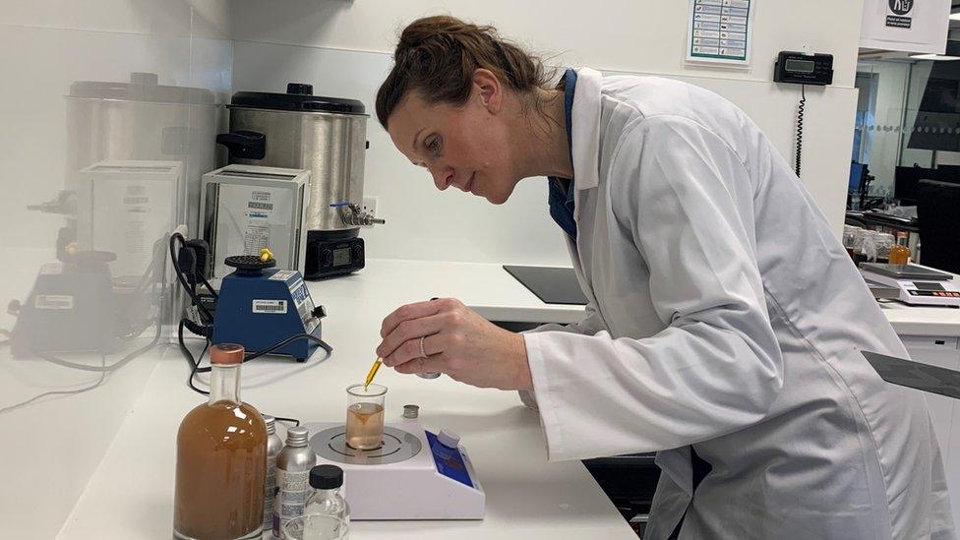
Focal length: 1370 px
the black urn lid at 297,100 z-depth: 319 centimetres
distance camera to the digital scale at 403,472: 177 centimetres
the spot at 692,134 distance from viewpoint: 184 centimetres
range to the glass bottle with brown liquid at 220,460: 161 centimetres
